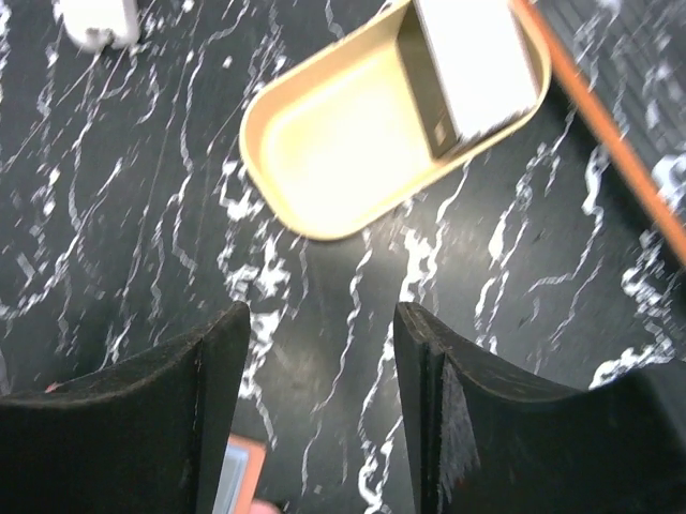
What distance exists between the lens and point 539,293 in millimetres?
297

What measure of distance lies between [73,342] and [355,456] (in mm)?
216

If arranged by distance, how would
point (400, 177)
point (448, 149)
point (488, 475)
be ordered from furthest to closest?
point (400, 177)
point (448, 149)
point (488, 475)

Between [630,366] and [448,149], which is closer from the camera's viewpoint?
[448,149]

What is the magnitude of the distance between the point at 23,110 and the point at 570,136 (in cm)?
38.6

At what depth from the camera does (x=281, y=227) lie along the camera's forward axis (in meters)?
0.295

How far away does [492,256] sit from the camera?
0.972 feet

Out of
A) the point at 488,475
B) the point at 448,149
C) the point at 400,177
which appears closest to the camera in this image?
the point at 488,475

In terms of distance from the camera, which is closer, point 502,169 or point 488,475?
point 488,475

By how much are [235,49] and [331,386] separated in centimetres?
24.5

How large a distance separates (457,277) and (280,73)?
190 millimetres

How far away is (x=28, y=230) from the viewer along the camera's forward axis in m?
0.294

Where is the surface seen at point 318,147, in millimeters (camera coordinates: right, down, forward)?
(-17, -79, 291)

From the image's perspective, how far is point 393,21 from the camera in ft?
0.860

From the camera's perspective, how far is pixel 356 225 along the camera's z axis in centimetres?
28.4

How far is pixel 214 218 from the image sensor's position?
0.967 ft

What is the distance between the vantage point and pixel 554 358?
0.976 ft

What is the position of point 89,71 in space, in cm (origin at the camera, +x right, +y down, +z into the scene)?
(-17.8, -13.3, 29.2)

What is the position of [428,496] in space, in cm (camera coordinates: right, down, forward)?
(2.0, 5.6, 9.9)

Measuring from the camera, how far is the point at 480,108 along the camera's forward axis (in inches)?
9.28

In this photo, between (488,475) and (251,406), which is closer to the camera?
(488,475)

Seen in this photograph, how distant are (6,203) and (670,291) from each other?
0.474m

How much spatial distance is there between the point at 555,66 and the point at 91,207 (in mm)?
328
